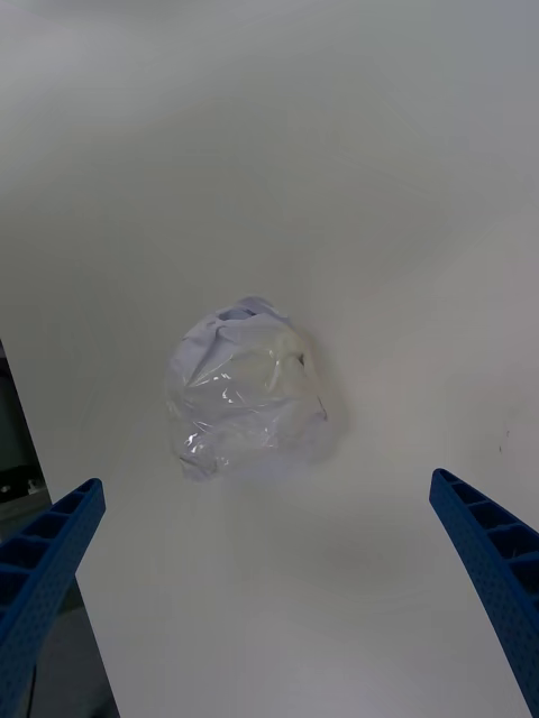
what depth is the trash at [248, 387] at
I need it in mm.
171
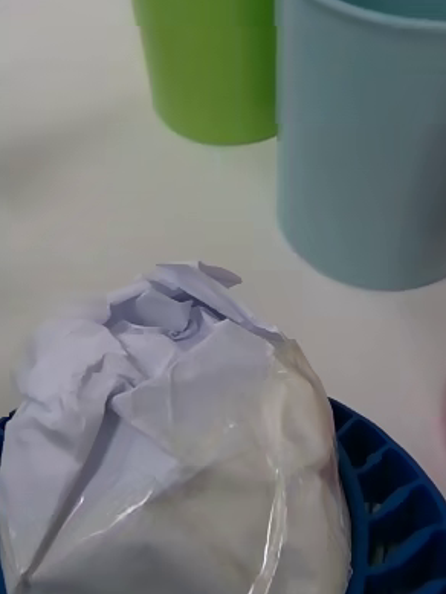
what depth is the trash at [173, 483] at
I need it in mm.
86
